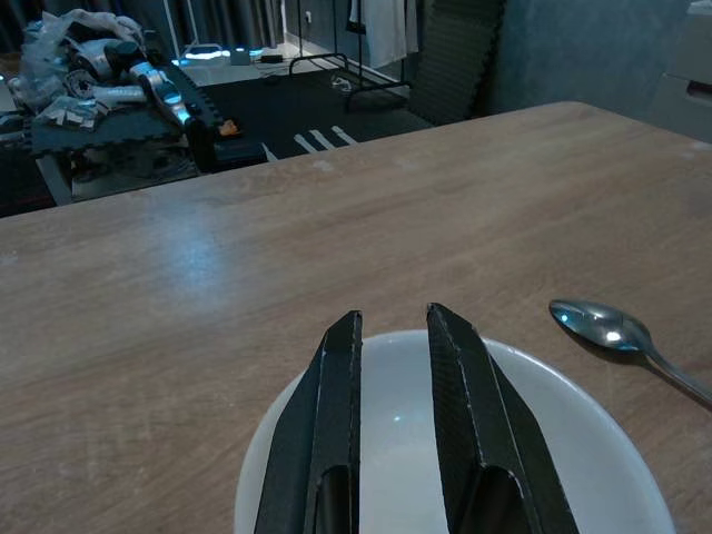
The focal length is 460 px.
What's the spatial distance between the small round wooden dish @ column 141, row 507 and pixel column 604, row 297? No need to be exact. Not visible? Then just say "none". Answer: none
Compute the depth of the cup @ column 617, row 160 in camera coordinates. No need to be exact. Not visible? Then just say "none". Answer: none
